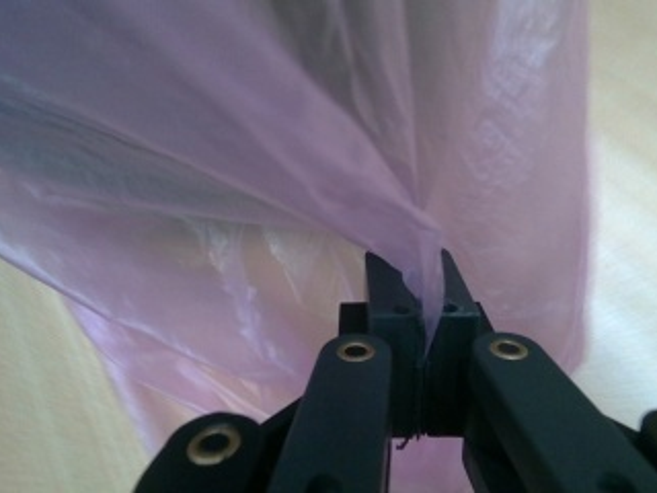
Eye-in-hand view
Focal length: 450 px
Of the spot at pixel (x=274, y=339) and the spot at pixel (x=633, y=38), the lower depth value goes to the spot at pixel (x=274, y=339).
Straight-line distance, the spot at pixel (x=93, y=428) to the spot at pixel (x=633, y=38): 224 millimeters.
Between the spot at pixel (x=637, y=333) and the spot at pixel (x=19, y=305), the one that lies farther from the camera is the spot at pixel (x=19, y=305).
